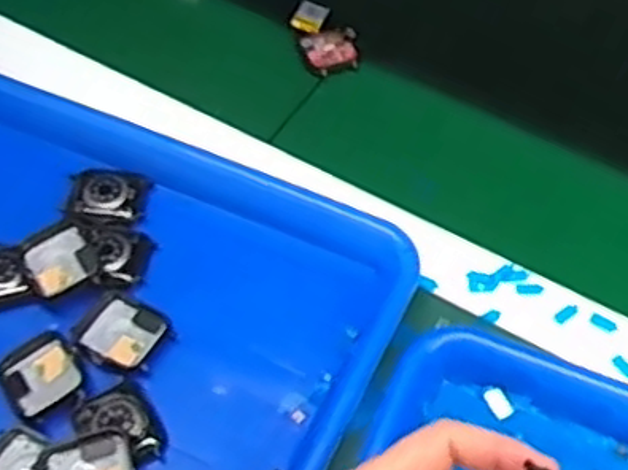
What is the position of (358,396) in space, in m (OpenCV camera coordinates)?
(0.022, 0.079, 0.469)

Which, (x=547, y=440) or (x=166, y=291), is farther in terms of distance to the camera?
(x=166, y=291)

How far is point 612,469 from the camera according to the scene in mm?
463

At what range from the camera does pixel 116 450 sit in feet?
1.524

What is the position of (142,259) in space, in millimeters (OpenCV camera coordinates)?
(-95, 13, 537)

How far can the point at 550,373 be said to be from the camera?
47.8cm

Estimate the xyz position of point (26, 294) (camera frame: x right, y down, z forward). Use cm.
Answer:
(-15.3, 3.2, 52.4)

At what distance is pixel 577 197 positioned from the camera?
3.061ft

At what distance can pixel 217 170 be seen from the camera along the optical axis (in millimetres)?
574

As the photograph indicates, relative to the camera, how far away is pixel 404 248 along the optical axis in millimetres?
507

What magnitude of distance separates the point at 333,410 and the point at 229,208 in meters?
0.153

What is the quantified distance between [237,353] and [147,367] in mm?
47

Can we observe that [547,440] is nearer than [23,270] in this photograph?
Yes

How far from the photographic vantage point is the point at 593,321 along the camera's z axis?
1.687ft

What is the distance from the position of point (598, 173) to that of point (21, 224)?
0.571 meters

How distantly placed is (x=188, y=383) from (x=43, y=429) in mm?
72

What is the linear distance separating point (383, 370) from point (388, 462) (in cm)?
13.4

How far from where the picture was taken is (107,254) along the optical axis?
1.733ft

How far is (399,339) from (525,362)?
0.065m

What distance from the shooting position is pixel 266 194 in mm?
567
